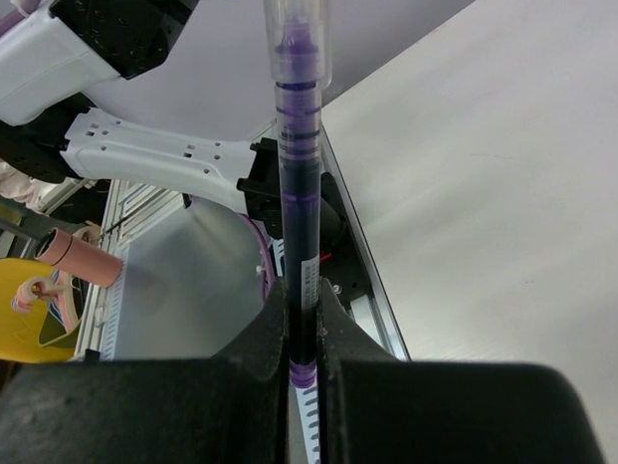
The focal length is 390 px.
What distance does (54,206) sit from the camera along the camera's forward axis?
1185mm

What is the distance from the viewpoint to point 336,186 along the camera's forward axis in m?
0.531

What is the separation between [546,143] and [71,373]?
0.455m

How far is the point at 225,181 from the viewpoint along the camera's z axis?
38.5cm

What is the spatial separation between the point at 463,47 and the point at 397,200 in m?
0.247

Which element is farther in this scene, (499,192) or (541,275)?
(499,192)

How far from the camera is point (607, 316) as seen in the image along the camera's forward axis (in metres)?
0.296

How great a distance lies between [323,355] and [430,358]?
31.2 cm

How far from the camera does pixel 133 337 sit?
2.073ft

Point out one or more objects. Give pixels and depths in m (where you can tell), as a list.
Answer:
- clear cap (296, 34)
- dark purple pen (298, 222): 0.097 m

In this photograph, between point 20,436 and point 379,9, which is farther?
point 379,9

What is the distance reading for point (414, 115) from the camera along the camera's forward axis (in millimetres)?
518

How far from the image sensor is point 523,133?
0.412m

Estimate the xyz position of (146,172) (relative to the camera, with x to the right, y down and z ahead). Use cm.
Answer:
(-16.7, -6.1, 40.1)

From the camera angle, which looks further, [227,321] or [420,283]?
[227,321]

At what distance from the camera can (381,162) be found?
510 millimetres

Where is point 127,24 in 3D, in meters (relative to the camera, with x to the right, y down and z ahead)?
(-0.111, -0.127, 0.237)

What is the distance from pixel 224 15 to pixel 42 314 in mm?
1272
